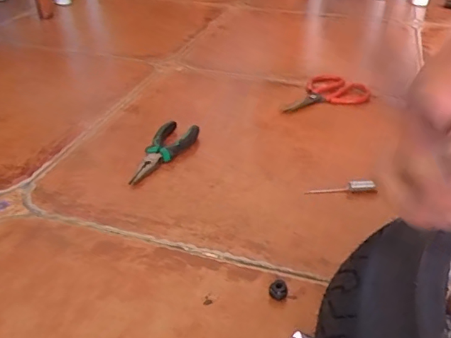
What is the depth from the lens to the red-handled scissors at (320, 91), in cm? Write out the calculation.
Edge pixels: (283, 108), (370, 97)
True span across the line of sight ≈ 15.8 cm
Span in pixels = √((370 - 283)² + (108 - 97)²) = 88 px
Focal length ≈ 480 px
Depth = focal length × true span / span in pixels = 480 × 15.8 / 88 = 86.2 cm
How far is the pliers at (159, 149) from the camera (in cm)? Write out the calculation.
Edge pixels: (129, 181), (199, 130)
True span across the line of sight ≈ 12.3 cm
Span in pixels = √((199 - 129)² + (181 - 130)²) = 87 px
Depth = focal length × true span / span in pixels = 480 × 12.3 / 87 = 67.9 cm
